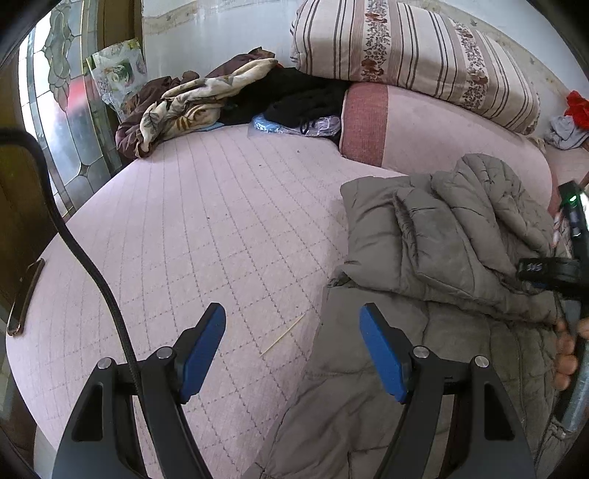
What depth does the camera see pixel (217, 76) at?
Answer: 53.2 cm
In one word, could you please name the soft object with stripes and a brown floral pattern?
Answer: Pillow
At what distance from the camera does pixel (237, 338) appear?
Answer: 19.0 cm
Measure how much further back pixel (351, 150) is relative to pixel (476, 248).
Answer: 33.0 cm
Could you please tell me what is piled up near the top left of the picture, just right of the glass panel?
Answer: It is a pile of crumpled clothes or fabric in dark and light colours.
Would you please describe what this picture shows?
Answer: Black gripper jaws with blue pads are held over a bed with a pink quilted surface, where a grey puffy garment or cover is spread out near some pillows and piled fabrics, and a hand holds another black device at the right.
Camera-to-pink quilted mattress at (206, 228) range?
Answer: 29.2 cm
